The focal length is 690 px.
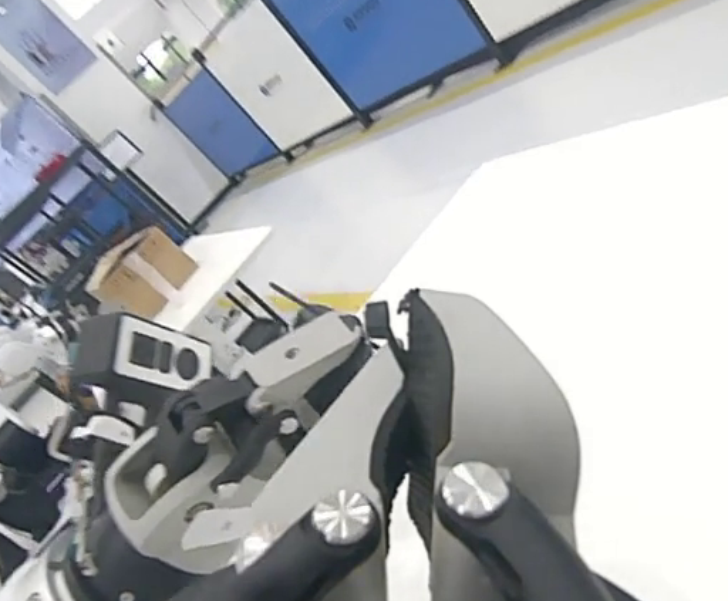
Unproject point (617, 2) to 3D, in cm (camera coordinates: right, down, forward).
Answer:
(100.7, -114.4, 248.1)

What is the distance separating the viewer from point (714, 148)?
0.452 metres

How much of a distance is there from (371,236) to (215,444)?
2510 mm

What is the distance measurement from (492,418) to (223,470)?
16.5cm

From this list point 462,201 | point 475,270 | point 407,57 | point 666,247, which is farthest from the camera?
point 407,57

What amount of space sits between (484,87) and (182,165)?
2.697m

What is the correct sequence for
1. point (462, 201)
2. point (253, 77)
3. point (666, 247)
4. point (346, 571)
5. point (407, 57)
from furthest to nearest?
point (253, 77), point (407, 57), point (462, 201), point (666, 247), point (346, 571)

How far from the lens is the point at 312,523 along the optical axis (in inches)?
3.25

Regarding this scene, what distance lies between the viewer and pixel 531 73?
2.651m

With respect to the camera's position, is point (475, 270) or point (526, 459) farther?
point (475, 270)

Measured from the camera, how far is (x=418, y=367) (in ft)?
0.357

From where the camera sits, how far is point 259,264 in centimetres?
353.8

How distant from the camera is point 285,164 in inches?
185.38

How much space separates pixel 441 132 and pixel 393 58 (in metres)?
0.772

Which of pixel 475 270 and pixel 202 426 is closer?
pixel 202 426

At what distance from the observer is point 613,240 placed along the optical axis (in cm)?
45.8

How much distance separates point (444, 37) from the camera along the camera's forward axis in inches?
123.79

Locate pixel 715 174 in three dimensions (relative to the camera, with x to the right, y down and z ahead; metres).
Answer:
(0.249, -0.087, 0.432)

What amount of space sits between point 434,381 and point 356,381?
0.047ft

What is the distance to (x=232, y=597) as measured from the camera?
7.5 centimetres

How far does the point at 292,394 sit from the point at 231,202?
4940 mm

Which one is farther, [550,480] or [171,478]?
[171,478]

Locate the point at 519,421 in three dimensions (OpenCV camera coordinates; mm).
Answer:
(25, 19, 97)
